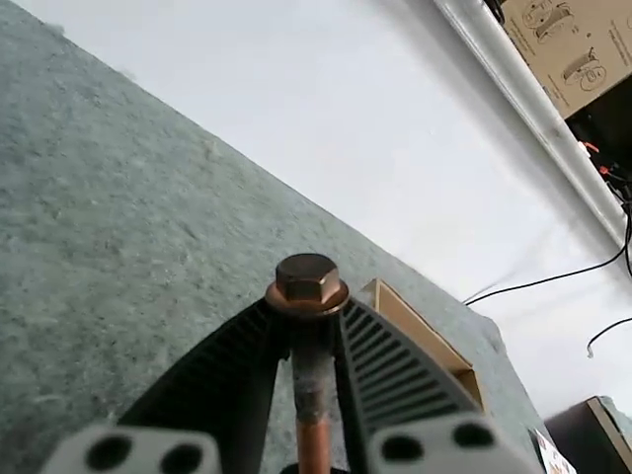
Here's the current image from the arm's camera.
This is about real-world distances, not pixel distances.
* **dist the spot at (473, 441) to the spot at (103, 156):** 11.8in
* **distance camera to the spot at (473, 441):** 3.0in
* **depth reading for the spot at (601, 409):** 41.8in
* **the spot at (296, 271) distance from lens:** 4.5in
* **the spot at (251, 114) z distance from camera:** 17.3in
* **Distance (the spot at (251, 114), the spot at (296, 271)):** 14.0in
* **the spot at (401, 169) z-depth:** 20.5in
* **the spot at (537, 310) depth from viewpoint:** 30.5in
